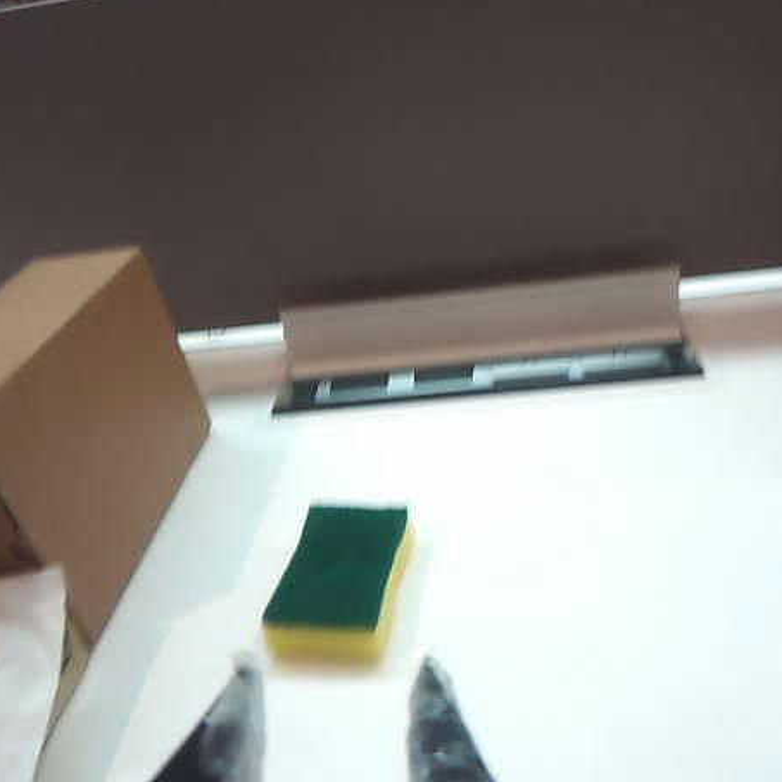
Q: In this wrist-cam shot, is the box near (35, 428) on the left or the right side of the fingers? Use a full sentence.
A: In the photo, the box near (35, 428) is found to the left of the gripper.
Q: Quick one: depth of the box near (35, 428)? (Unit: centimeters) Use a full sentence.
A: Looking through the camera, the box near (35, 428) is about 45.6 cm away.
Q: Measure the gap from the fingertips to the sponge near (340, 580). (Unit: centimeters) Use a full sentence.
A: Measured from the fingertips, the sponge near (340, 580) is 39.1 cm away.
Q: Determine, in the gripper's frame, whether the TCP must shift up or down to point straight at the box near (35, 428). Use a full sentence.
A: In the end effector's frame, the vertical direction toward the box near (35, 428) is down.
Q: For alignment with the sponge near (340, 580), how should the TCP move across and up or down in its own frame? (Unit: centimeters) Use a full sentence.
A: The in-plane displacement from the gripper axis to the sponge near (340, 580) amounts to 4.2 cm to the left and 27.7 cm down.
